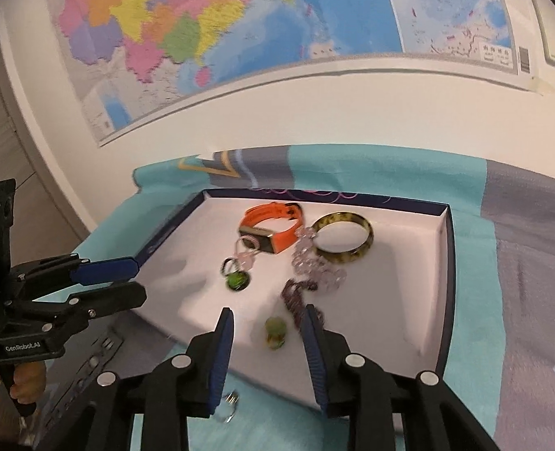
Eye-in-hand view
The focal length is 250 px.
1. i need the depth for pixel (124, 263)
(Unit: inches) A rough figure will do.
7
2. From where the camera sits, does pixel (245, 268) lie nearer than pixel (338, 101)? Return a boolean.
true
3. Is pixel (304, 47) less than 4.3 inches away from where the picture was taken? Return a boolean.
false
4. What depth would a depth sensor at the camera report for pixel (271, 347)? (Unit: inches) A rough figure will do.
6
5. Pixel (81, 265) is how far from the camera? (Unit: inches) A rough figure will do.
6
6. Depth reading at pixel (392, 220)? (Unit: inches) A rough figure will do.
9
